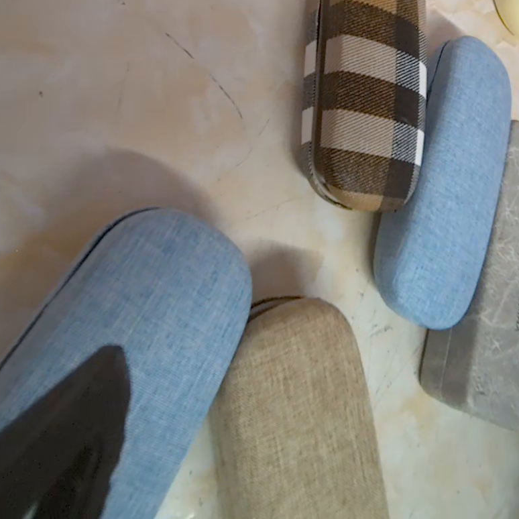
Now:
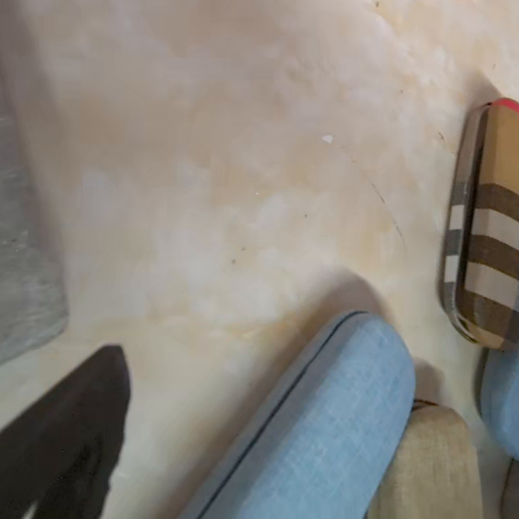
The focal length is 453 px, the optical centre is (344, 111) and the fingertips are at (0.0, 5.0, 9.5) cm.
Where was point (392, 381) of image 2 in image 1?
[197, 292]
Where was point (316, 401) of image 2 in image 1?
[46, 356]
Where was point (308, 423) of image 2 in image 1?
[29, 391]
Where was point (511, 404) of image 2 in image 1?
[407, 270]
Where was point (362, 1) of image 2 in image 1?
out of view
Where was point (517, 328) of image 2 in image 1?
[402, 180]
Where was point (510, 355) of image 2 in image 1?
[402, 213]
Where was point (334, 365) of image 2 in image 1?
[81, 297]
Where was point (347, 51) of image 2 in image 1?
out of view
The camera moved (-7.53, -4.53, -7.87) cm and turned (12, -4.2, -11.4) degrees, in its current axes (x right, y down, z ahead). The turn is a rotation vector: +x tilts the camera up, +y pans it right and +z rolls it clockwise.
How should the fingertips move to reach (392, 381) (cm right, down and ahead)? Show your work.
In image 1: (197, 292)
Lens distortion: small
Without the rotation = (197, 292) rotated by (-12, 4.2, 11.4) degrees = (174, 373)
Parallax in x = 174 - 392 = -218 px
Pixels from centre = 174 - 344 = -170 px
Depth = (focal length * move right - pixels from centre * move ahead) / parallax = (453 * (-7.53) - (-170) * (-7.87)) / (-218) = (-3411.09 - 1337.9) / (-218) = -4748.99 / (-218) = 21.8 cm
Right of the camera ≈ 2.3 cm
Down from the camera ≈ 12.2 cm
Offset = (right, down, depth) - fingertips = (2.3, 12.2, 21.8) - (0.0, 5.0, 9.5) = (2.3, 7.2, 12.3) cm
Between the fingers? no
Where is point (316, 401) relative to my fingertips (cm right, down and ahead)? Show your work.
In image 1: (46, 356)
Lens distortion: small
Without the rotation = (46, 356) rotated by (-12, 4.2, 11.4) degrees = (2, 408)
Parallax in x = 2 - 316 = -314 px
Pixels from centre = 2 - 344 = -342 px
Depth = (focal length * move right - pixels from centre * move ahead) / parallax = (453 * (-7.53) - (-342) * (-7.87)) / (-314) = (-3411.09 - 2691.54) / (-314) = -6102.63 / (-314) = 19.4 cm
Right of the camera ≈ -1.2 cm
Down from the camera ≈ 11.6 cm
Offset = (right, down, depth) - fingertips = (-1.2, 11.6, 19.4) - (0.0, 5.0, 9.5) = (-1.2, 6.6, 9.9) cm
Between the fingers? no
